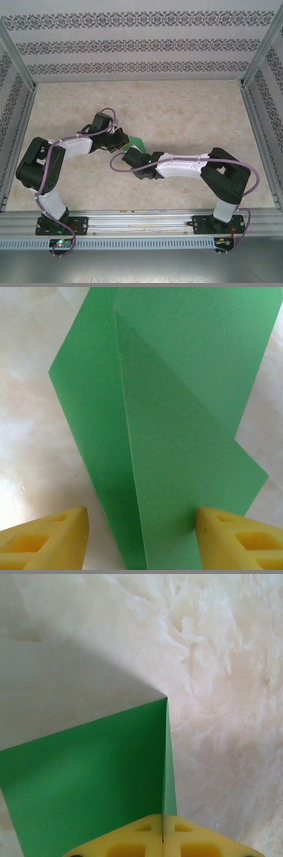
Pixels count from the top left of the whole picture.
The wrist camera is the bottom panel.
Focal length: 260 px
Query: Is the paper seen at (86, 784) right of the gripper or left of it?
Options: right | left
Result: left
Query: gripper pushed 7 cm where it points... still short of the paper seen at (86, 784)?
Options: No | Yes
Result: No
